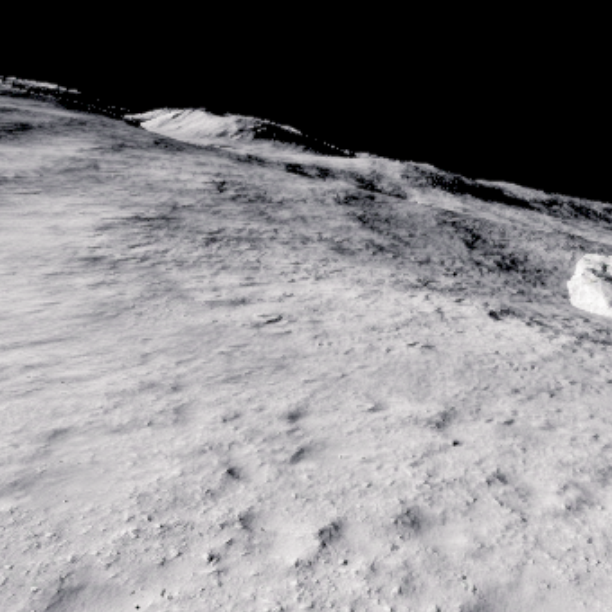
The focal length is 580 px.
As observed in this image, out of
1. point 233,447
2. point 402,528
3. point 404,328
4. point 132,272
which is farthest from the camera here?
point 132,272

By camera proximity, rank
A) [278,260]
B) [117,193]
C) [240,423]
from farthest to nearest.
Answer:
[117,193], [278,260], [240,423]

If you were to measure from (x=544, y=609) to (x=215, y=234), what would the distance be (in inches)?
1825

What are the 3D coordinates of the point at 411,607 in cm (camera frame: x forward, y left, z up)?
(621, -107, -295)

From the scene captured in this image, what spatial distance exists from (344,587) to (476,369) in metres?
10.9

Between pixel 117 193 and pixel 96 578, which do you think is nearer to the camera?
pixel 96 578

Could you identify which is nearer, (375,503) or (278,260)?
(375,503)

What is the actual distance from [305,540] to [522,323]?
902 inches

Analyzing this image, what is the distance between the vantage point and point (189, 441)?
9.93m

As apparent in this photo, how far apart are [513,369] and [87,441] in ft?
38.9

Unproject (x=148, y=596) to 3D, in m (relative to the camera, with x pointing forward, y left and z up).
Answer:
(6.17, 1.53, -2.79)

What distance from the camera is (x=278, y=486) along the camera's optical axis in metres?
8.56

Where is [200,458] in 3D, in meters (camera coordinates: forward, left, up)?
(9.35, 1.60, -2.27)

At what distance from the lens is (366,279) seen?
38.7 m

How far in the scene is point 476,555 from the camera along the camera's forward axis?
716 cm

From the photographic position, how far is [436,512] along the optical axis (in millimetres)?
8112

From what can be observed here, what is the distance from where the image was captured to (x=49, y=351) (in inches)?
595

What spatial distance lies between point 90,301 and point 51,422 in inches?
534

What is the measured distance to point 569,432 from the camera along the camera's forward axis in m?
11.6

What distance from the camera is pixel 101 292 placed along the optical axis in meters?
25.3

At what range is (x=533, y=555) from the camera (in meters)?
7.23

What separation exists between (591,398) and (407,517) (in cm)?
858

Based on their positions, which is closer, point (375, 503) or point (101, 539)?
point (101, 539)
